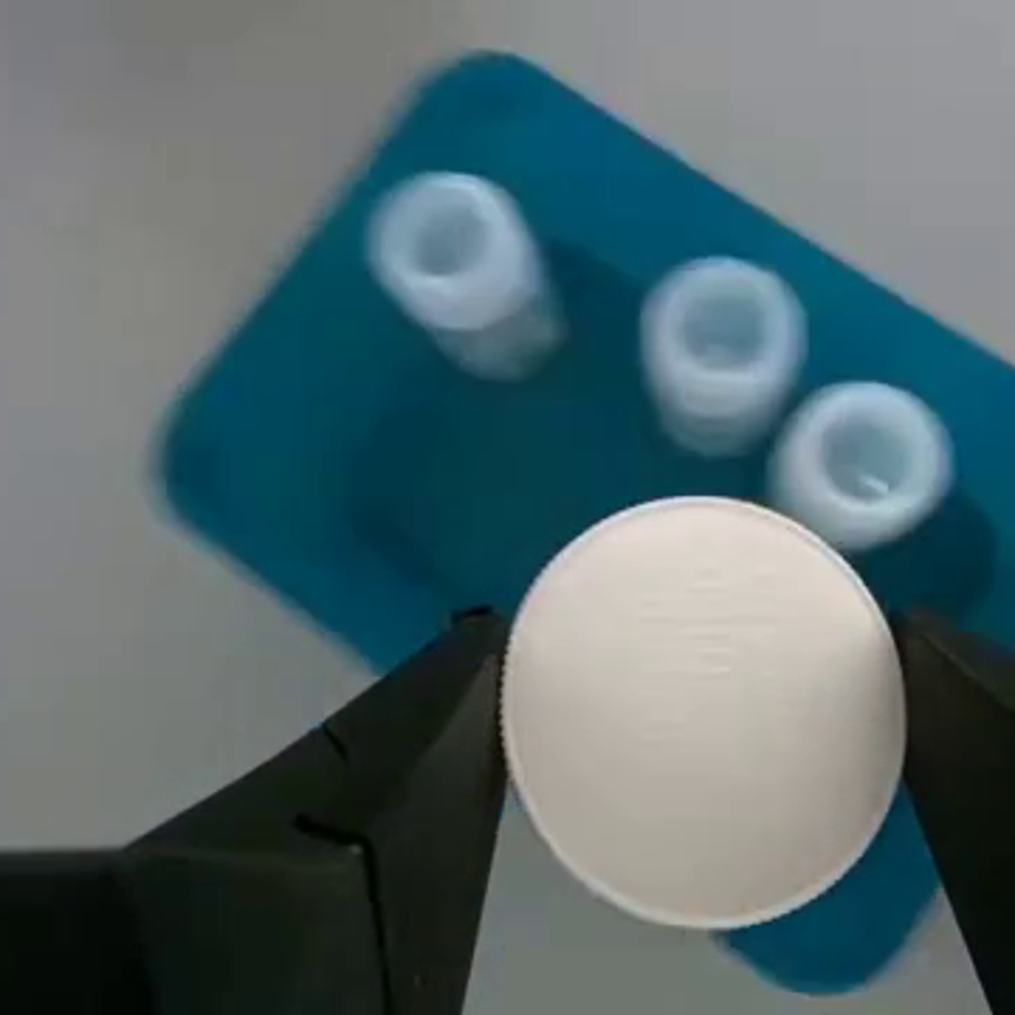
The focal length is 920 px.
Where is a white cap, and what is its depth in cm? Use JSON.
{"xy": [700, 666], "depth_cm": 10.4}
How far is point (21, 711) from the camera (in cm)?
26.9
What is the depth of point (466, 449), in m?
0.26
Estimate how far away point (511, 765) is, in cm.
10.0
